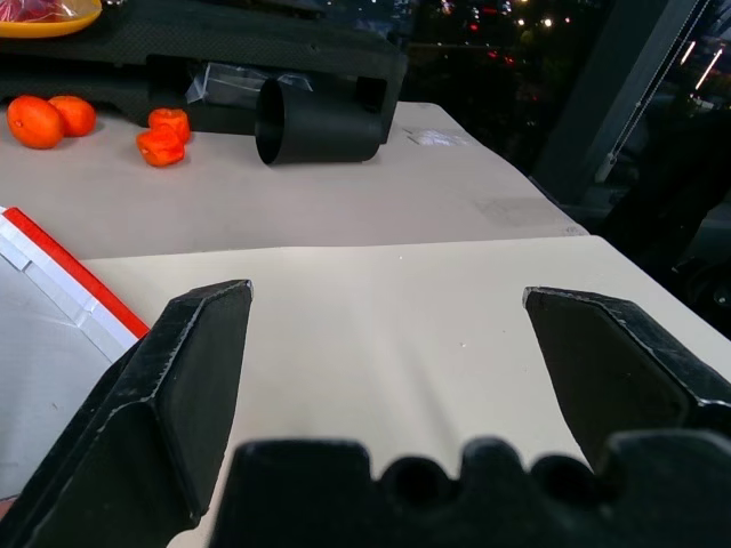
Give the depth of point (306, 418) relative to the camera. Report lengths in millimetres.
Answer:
203
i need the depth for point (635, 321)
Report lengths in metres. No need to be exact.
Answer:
0.07
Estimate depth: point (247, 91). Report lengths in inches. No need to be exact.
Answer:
16
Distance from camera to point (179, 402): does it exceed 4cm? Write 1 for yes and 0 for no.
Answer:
1
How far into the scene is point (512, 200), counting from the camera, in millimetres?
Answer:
500
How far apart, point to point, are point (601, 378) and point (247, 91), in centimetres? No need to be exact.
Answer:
41
